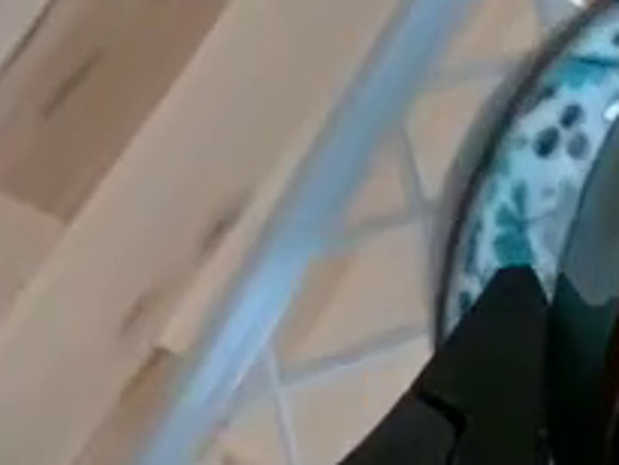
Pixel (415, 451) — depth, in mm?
I'd say 67 mm.
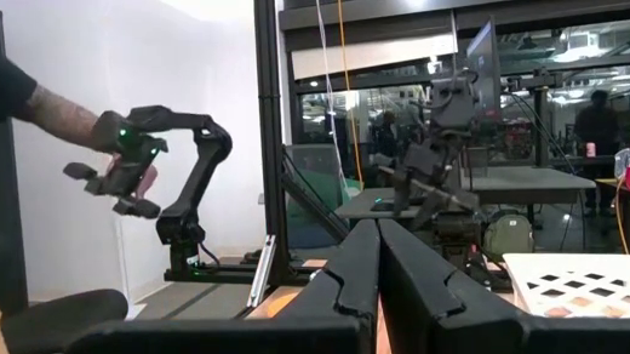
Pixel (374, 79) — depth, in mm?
I'd say 3329 mm.
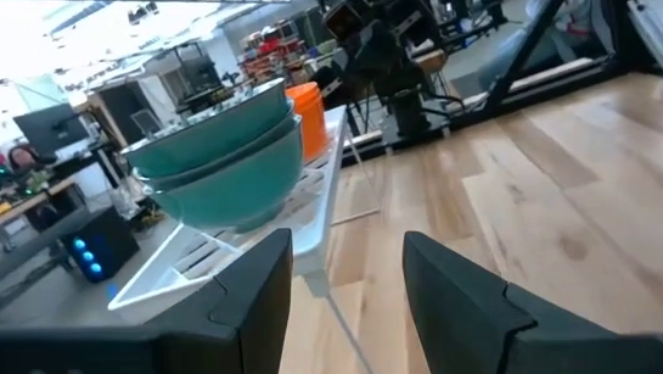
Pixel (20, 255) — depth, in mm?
I'd say 2646 mm.
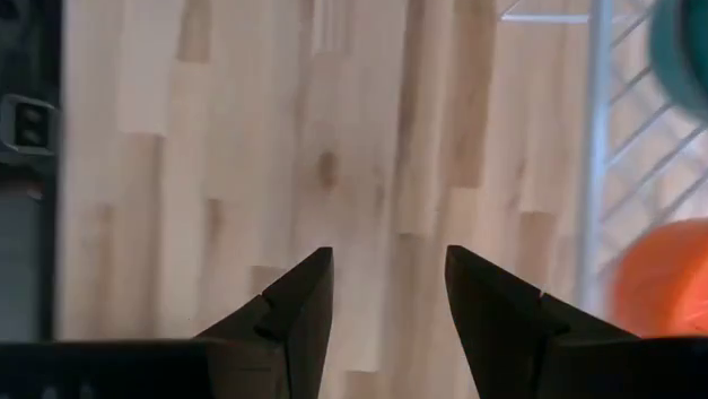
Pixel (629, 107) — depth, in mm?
I'd say 363 mm.
